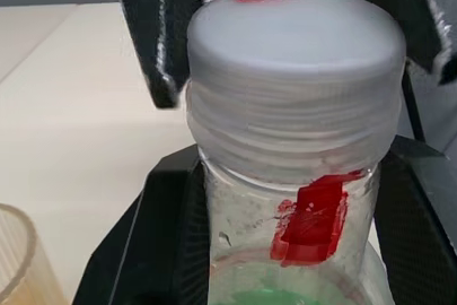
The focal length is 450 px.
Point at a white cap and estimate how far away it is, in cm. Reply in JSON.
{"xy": [295, 98], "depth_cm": 6.0}
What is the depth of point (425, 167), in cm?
6.9
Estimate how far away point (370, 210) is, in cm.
8.0
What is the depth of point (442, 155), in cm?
7.1
